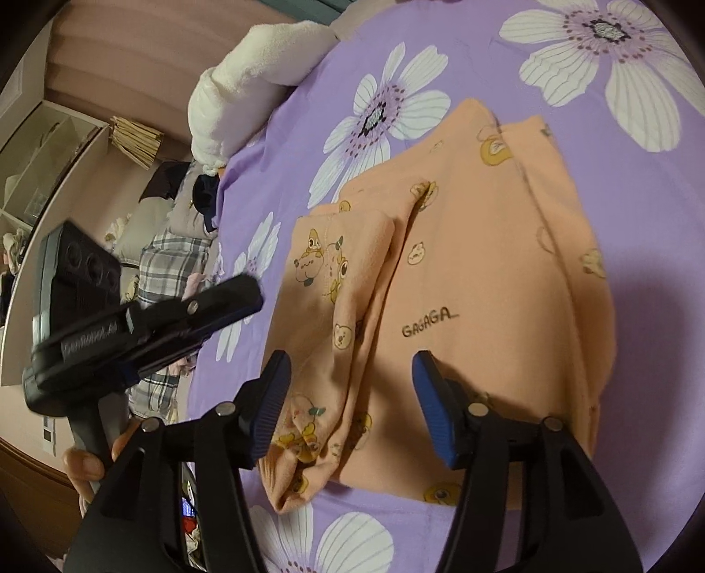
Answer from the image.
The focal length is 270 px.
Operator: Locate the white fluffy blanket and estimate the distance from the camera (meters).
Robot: (251, 88), 0.389 metres
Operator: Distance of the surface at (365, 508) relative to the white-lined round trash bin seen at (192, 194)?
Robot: The camera can't see the white-lined round trash bin from here.
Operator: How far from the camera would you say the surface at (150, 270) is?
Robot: 0.849 metres
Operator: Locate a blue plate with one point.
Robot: I don't see a blue plate.
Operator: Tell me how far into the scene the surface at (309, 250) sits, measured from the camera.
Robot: 0.213 metres
